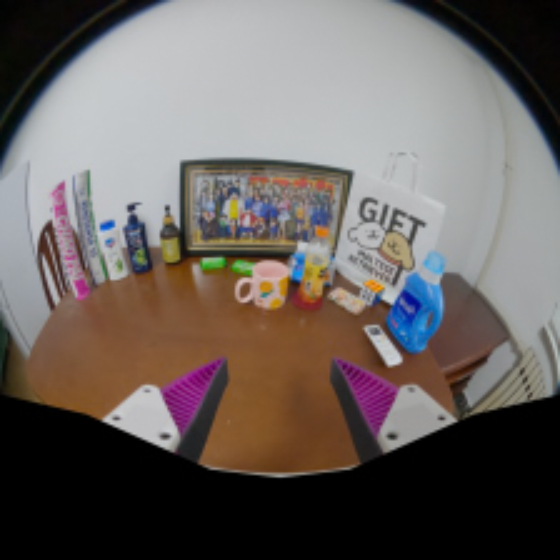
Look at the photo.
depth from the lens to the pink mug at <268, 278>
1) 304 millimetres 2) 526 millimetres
2) 526 millimetres
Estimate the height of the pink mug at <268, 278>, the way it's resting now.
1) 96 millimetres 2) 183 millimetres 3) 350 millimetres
1) 96 millimetres
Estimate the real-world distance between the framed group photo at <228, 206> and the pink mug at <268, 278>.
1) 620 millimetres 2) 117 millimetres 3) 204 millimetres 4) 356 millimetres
4) 356 millimetres
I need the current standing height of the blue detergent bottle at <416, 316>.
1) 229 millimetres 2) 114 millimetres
1) 229 millimetres
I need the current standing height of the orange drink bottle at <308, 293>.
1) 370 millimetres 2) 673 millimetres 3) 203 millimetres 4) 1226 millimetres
3) 203 millimetres
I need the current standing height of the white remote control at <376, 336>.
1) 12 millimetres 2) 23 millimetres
2) 23 millimetres
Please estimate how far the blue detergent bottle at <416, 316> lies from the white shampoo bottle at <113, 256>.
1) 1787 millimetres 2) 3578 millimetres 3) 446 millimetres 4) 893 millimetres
4) 893 millimetres
